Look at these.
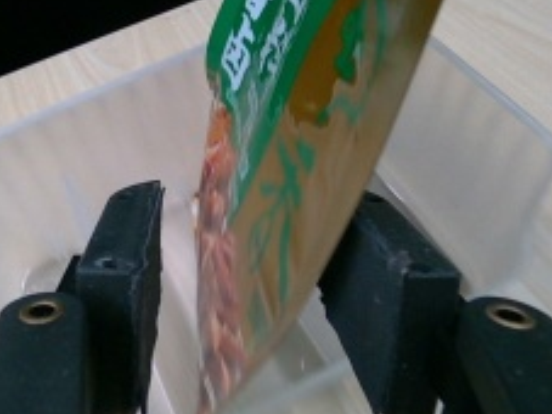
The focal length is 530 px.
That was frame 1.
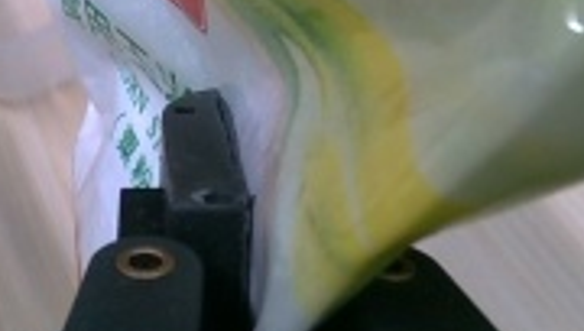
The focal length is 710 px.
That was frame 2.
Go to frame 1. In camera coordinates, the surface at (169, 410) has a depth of 0.242 m.
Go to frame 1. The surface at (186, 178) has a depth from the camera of 0.292 m.
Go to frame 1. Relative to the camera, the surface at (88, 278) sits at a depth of 0.069 m.
